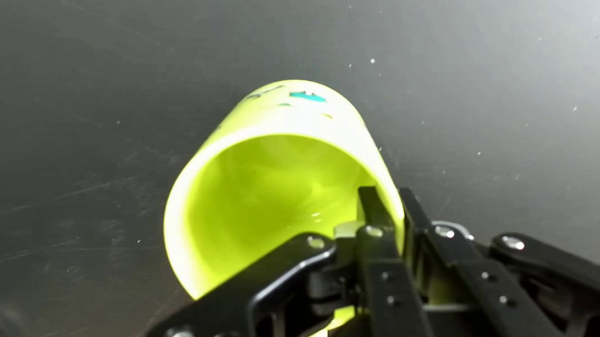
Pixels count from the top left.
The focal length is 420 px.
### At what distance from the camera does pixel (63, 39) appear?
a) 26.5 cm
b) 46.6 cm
a

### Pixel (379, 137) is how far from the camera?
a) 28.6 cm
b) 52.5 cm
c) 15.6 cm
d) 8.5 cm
a

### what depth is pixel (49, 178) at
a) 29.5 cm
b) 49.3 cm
a

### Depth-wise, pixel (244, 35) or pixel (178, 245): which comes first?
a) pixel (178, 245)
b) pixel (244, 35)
a

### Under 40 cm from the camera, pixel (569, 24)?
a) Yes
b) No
a

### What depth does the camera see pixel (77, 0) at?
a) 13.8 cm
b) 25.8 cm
b

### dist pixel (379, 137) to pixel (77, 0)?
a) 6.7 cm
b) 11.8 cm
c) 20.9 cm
c

